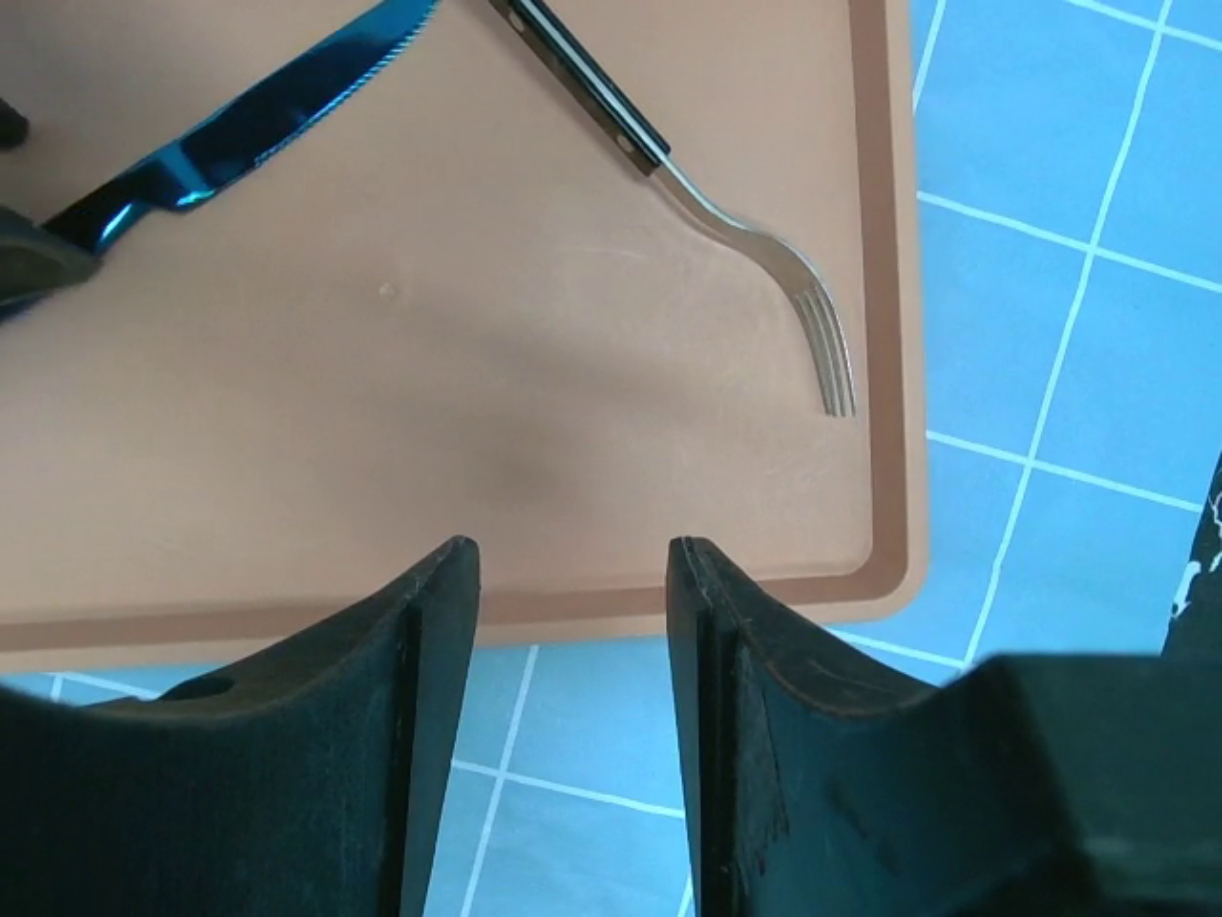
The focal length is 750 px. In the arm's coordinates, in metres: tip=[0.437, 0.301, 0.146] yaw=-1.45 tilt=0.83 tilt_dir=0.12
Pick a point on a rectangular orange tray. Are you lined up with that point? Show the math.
Rectangular orange tray: pixel (443, 325)
Where the gripper would land if lowered straight down: (576, 499)
Gap right in the picture ≈ -0.043 m
Gap up in the picture ≈ 0.058 m
Picture right, in the arm's axes = (cos(yaw), sin(yaw)) = (cos(-1.45), sin(-1.45)) = (0.121, -0.993)
Picture up, in the arm's axes = (-sin(yaw), cos(yaw)) = (0.993, 0.121)
Move = gap right × picture right + gap up × picture up = -0.043 × (0.121, -0.993) + 0.058 × (0.993, 0.121) = (0.052, 0.050) m
Goal = tip + move = (0.437, 0.301) + (0.052, 0.050) = (0.489, 0.351) m
Distance to move = √(0.052² + 0.050²) = 0.072 m
Lined up (within 0.02 m)? 0.072 ≥ 0.02, so no
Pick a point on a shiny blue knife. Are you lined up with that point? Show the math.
Shiny blue knife: pixel (281, 106)
Where the gripper would land if lowered straight down: (576, 499)
Gap right in the picture ≈ -0.095 m
Gap up in the picture ≈ 0.127 m
Picture right, in the arm's axes = (cos(yaw), sin(yaw)) = (cos(-1.45), sin(-1.45)) = (0.121, -0.993)
Picture up, in the arm's axes = (-sin(yaw), cos(yaw)) = (0.993, 0.121)
Move = gap right × picture right + gap up × picture up = -0.095 × (0.121, -0.993) + 0.127 × (0.993, 0.121) = (0.115, 0.110) m
Goal = tip + move = (0.437, 0.301) + (0.115, 0.110) = (0.552, 0.411) m
Distance to move = √(0.115² + 0.110²) = 0.159 m
Lined up (within 0.02 m)? 0.159 ≥ 0.02, so no
